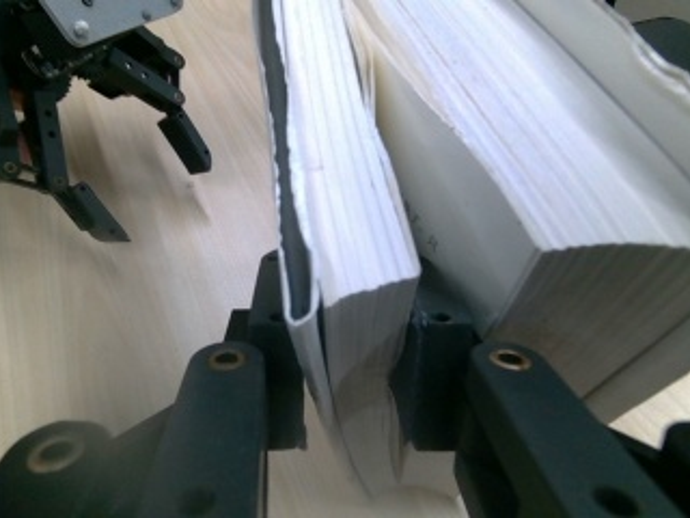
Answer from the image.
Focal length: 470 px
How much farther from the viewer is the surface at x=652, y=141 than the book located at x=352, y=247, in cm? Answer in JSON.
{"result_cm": 2.1}
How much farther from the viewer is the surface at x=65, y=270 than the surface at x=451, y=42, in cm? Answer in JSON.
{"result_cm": 15.1}
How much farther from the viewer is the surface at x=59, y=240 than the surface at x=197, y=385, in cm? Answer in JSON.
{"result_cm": 20.8}
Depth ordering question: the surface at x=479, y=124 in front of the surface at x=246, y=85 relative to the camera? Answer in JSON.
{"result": true}
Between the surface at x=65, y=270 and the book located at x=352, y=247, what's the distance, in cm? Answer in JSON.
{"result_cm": 25.3}
